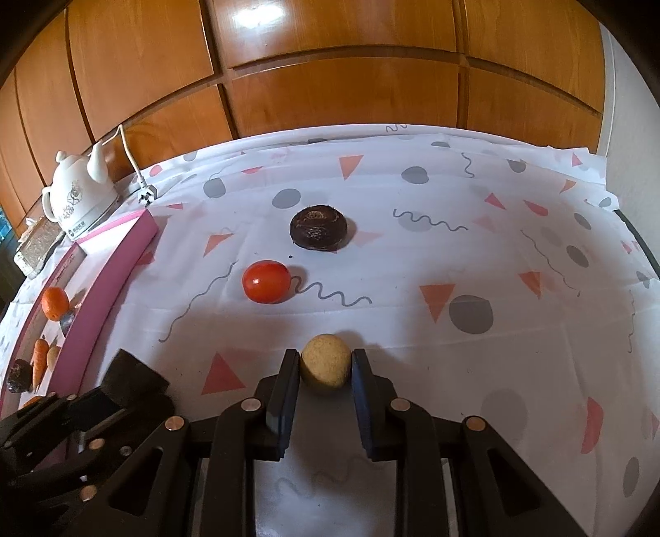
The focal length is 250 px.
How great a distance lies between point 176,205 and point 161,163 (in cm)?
19.3

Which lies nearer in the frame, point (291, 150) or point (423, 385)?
point (423, 385)

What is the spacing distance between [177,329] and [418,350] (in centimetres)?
15.2

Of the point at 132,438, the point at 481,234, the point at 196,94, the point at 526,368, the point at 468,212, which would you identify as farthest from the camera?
the point at 196,94

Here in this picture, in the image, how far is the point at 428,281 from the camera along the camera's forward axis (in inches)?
6.18

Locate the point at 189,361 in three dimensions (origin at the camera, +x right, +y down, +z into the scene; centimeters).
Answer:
(-8.2, 4.4, 13.4)

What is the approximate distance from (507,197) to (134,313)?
38.0 cm

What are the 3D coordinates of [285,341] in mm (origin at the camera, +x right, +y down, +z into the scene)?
(-22, 30, 140)

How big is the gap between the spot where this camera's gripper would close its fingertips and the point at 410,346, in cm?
4.5

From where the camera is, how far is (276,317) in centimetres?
15.2

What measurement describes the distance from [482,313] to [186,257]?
237mm

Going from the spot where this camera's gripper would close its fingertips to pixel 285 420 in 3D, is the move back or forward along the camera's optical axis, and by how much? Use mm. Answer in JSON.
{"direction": "back", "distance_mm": 55}

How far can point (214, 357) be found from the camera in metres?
0.14

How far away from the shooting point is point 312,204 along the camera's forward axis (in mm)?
236

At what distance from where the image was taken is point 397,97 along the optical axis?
29.7cm

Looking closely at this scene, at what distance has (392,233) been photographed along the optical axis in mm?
194

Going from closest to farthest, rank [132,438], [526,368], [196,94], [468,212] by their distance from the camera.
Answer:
[132,438]
[526,368]
[468,212]
[196,94]

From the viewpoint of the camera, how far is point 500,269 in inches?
6.08

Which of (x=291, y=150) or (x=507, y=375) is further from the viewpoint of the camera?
(x=291, y=150)

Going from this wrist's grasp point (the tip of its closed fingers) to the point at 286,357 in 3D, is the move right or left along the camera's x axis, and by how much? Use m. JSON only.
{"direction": "left", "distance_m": 0.018}

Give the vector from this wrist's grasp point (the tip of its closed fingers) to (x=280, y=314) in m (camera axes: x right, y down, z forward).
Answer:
(-0.028, -0.021, 0.024)

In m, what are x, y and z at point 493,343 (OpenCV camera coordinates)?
(0.097, 0.031, 0.119)

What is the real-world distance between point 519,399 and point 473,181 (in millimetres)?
230

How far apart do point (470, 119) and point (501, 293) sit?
1.131ft

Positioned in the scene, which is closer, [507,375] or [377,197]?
[507,375]

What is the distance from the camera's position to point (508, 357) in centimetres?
11.1

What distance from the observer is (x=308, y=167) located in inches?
9.89
